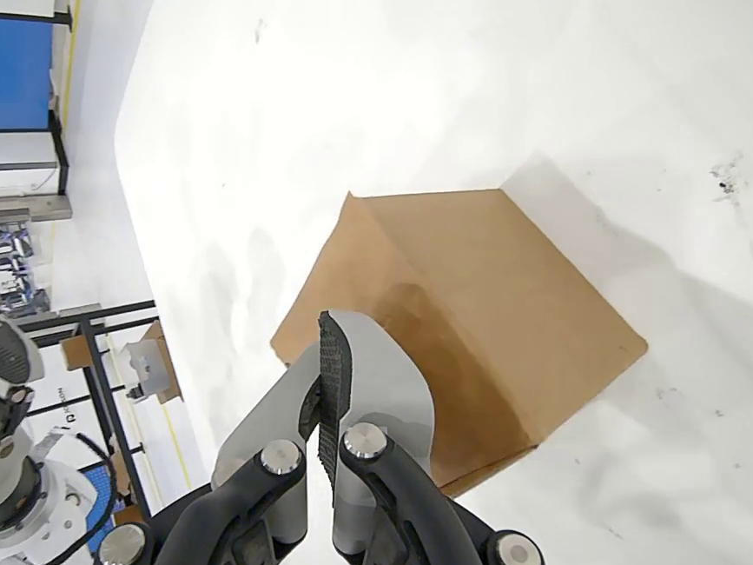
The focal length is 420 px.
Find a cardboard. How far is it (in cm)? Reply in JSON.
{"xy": [509, 336], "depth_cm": 11.2}
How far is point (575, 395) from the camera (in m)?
0.11
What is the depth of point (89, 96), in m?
2.97
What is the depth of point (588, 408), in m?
0.16
